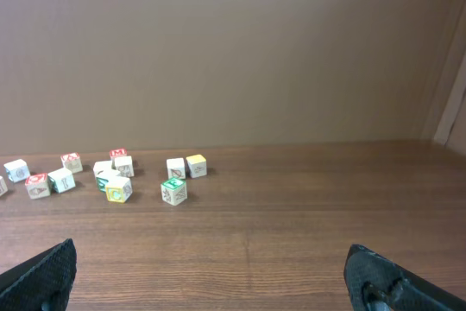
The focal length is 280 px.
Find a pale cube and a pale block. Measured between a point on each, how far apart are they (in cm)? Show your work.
Pale cube: pixel (37, 186), depth ~ 46.2 cm
Pale block: pixel (173, 187), depth ~ 43.3 cm
Gap across the image ~ 23.1 cm
Depth gap = 46.2 - 43.3 = 2.9 cm
Total distance = sqrt(gap across the image**2 + depth gap**2) = sqrt(23.1**2 + 2.9**2) = 23.3 cm
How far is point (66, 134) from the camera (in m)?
0.618
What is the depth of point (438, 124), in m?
0.635
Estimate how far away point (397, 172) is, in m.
0.517
